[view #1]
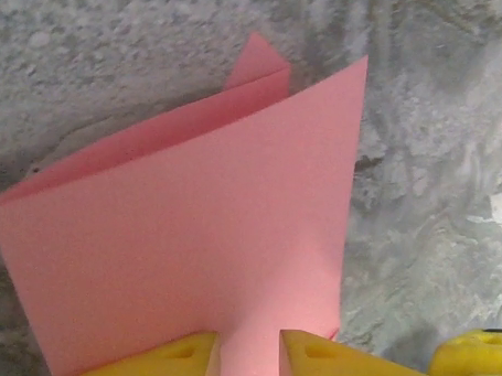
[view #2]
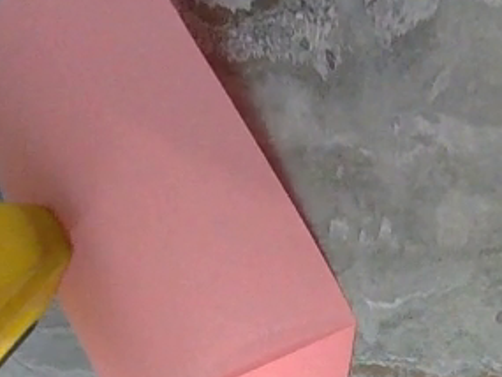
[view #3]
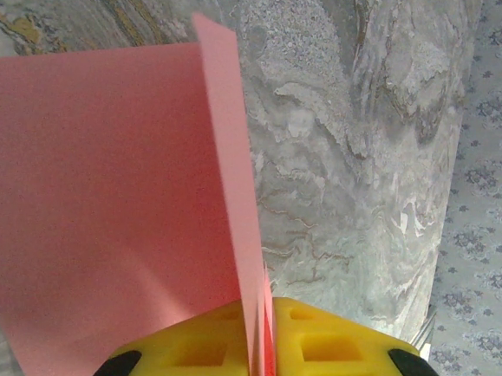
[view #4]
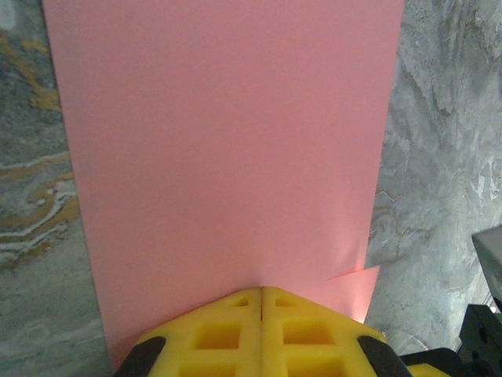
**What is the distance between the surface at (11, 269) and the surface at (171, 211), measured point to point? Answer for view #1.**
0.026 meters

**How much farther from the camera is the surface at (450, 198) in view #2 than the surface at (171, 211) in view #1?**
0.032 meters

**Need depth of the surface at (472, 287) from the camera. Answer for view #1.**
0.262 meters

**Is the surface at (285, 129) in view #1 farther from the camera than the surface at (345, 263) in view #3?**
No

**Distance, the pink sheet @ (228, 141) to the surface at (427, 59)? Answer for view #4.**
0.130 meters

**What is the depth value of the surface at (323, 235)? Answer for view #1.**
0.122 meters

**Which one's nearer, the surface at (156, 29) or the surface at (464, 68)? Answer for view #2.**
The surface at (464, 68)

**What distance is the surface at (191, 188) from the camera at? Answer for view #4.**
0.072 meters

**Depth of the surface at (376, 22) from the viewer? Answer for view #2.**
0.110 meters

